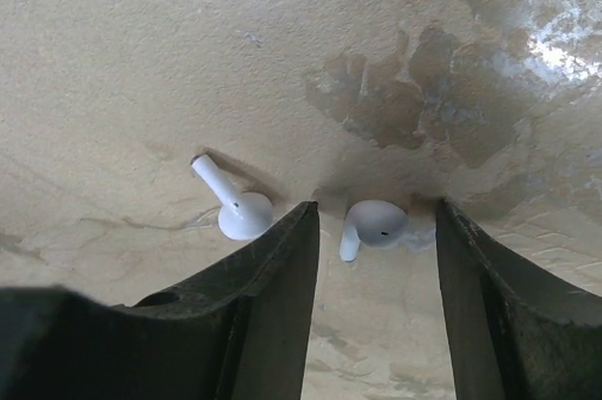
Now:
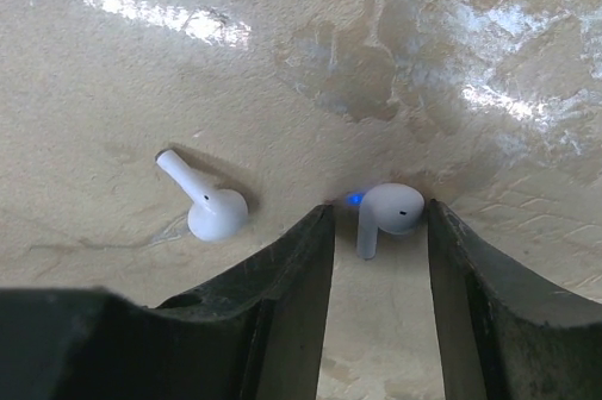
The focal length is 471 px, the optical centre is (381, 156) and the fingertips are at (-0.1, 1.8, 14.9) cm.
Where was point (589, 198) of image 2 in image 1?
out of view
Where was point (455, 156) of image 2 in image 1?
[477, 187]
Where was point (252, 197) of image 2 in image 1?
[278, 201]
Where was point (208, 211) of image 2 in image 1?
[236, 215]
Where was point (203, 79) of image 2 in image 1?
[237, 95]
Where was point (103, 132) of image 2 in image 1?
[144, 132]
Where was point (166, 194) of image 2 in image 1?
[199, 190]
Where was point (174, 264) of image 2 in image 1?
[206, 248]
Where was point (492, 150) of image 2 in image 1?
[514, 186]
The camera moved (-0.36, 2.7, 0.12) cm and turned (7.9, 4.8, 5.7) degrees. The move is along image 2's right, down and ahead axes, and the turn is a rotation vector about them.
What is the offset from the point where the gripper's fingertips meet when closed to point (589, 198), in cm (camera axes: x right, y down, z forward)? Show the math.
In image 1: out of view, so can't triangulate
Estimated depth ≈ 14.9 cm
Right of the camera = (x − centre x) × depth / focal length = (589 − 381) × 14.9 / 471 = 6.6 cm
Down from the camera = (y − centre y) × depth / focal length = (198 − 156) × 14.9 / 471 = 1.3 cm
Offset = (right, down, depth) − fingertips = (6.6, 1.3, 14.9) − (-0.1, 1.8, 14.9) = (6.7, -0.5, 0.0) cm
If I closed now, would that point be between the fingertips? no
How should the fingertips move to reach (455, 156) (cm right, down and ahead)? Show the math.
In image 1: (477, 187)
Lens distortion: small
With the camera's turn undone = (477, 187) rotated by (-7.9, -4.8, -5.7) degrees = (444, 244)
Parallax in y = 244 − 156 = 88 px
Pixels from centre = 244 − 156 = 88 px
Depth = (focal length × move down − pixels from centre × move ahead) / parallax = (471 × 2.7 − 88 × 0.12) / 88 = (1271.7 − 10.56) / 88 = 1261.14 / 88 = 14.3 cm
Right of the camera = (x − centre x) × depth / focal length = (455 − 381) × 14.3 / 471 = 2.2 cm
Down from the camera = (y − centre y) × depth / focal length = (156 − 156) × 14.3 / 471 = 0.0 cm
Offset = (right, down, depth) − fingertips = (2.2, 0.0, 14.3) − (-0.1, 1.8, 14.9) = (2.3, -1.8, -0.6) cm
If I closed now, would that point be between the fingertips? maybe
